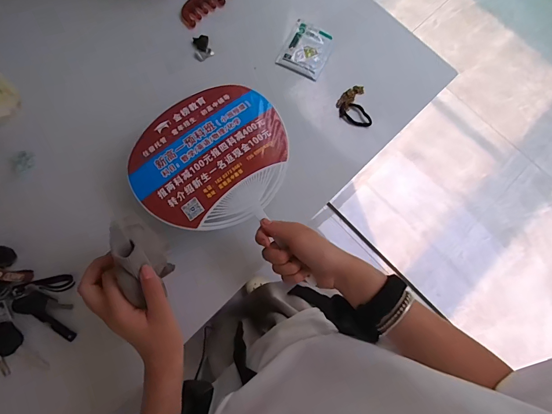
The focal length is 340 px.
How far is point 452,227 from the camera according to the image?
1507mm

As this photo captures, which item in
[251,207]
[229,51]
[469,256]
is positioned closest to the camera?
[251,207]

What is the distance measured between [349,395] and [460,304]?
1.343 meters

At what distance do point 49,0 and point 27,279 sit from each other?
50.3 cm

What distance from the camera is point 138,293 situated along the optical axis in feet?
1.076

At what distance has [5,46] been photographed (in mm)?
562

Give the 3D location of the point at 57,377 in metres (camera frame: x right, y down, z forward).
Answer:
(-0.300, 0.233, 0.460)

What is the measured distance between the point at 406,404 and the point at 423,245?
131.6 centimetres

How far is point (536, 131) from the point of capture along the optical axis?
1.615 metres

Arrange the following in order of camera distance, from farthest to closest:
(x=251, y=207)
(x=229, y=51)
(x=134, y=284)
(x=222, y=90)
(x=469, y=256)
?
(x=469, y=256) > (x=229, y=51) > (x=222, y=90) > (x=251, y=207) > (x=134, y=284)

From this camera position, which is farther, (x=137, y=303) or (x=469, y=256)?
(x=469, y=256)

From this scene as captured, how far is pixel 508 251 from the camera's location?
1494 millimetres

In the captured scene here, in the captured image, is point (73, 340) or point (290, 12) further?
point (290, 12)

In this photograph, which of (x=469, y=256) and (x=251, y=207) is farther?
(x=469, y=256)

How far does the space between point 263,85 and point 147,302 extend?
0.401 meters

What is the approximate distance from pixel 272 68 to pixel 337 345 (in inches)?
17.14

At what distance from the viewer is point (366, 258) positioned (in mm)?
1454

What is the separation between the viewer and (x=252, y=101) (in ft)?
1.612

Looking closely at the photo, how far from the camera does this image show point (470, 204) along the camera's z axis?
4.994 ft

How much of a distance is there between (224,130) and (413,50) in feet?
1.203

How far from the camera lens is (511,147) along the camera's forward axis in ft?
5.237

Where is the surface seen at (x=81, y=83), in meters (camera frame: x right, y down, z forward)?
(-0.392, -0.249, 0.657)

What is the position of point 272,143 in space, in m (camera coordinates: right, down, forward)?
(-0.005, -0.089, 0.478)
